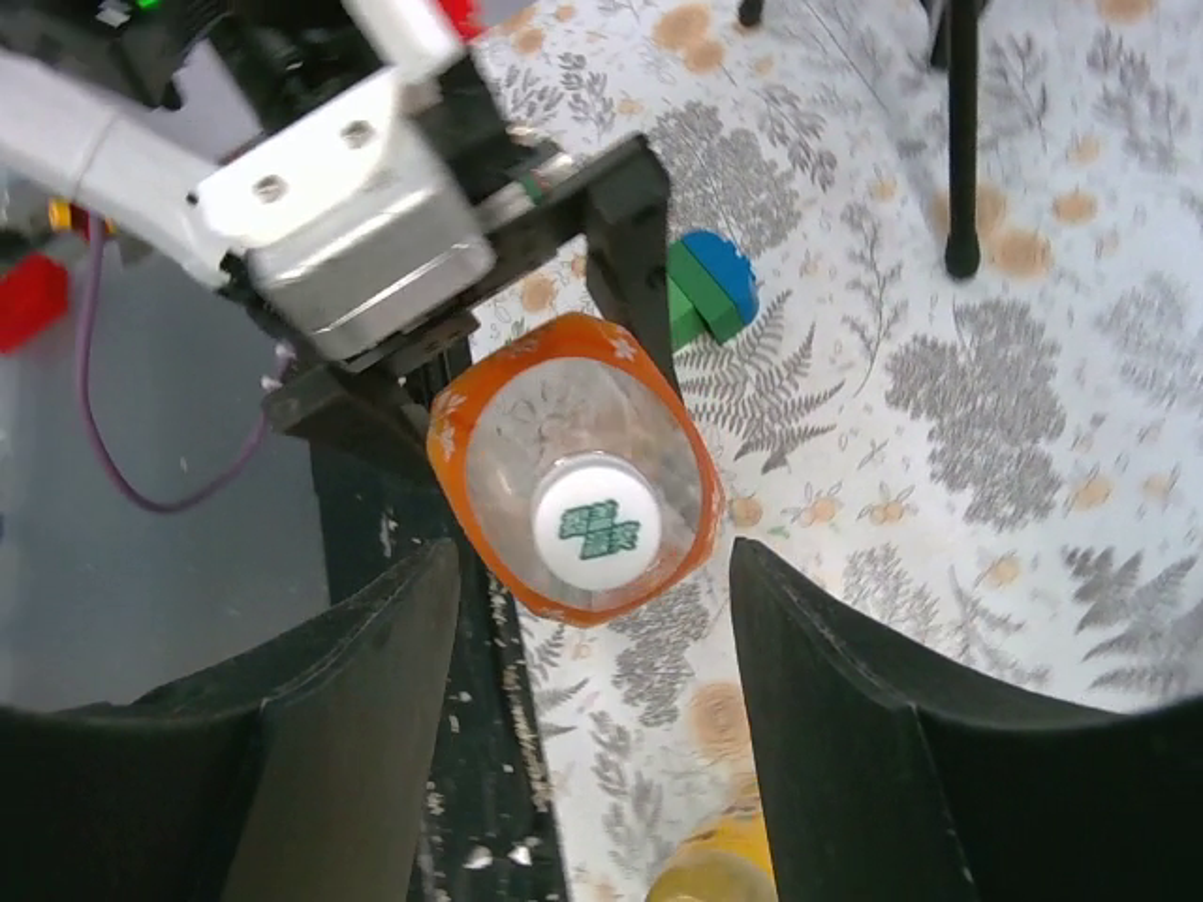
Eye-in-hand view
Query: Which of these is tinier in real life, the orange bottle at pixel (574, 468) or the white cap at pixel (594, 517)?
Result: The white cap
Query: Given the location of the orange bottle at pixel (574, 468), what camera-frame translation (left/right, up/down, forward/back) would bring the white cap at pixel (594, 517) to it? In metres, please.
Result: Left 0.005 metres, up 0.011 metres, forward 0.000 metres
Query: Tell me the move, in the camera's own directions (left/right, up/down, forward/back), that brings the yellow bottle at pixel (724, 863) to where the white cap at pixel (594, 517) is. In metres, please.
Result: Left 0.037 metres, up 0.105 metres, back 0.047 metres
